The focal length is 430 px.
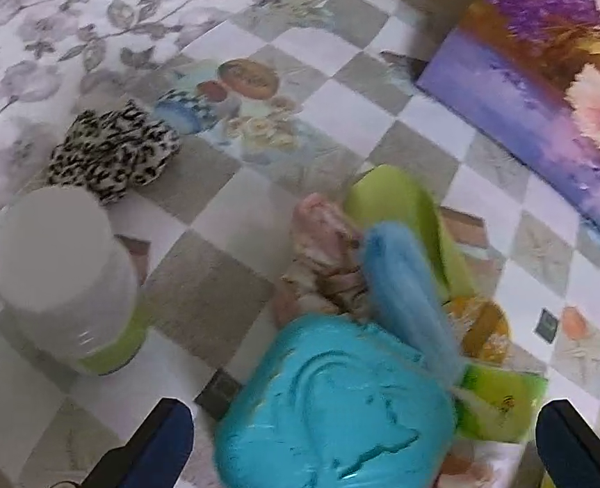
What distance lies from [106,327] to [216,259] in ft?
0.336

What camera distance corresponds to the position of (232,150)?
0.290m

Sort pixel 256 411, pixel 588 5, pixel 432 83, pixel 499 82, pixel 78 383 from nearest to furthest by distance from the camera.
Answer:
pixel 256 411 < pixel 78 383 < pixel 588 5 < pixel 499 82 < pixel 432 83

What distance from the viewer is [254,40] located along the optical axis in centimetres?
34.9

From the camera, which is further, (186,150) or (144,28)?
(144,28)

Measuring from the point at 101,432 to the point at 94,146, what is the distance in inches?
6.28

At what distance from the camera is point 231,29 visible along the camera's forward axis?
351 millimetres

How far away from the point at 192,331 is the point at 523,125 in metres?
0.324

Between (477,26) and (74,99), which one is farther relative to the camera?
(477,26)

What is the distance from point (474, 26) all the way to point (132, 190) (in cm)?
30.0

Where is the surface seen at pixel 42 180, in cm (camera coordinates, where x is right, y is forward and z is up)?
(-17.4, 24.8, 4.5)

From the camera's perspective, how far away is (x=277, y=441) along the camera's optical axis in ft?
0.440

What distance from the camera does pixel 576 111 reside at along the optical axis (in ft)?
1.008

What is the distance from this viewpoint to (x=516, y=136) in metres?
0.348

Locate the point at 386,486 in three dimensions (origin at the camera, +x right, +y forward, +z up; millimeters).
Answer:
(29, 133, -87)

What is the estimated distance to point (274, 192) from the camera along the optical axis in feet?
0.926

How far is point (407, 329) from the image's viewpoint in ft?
0.646

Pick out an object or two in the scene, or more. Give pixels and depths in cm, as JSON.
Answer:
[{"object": "teal pouch", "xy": [336, 439], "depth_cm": 13.7}]
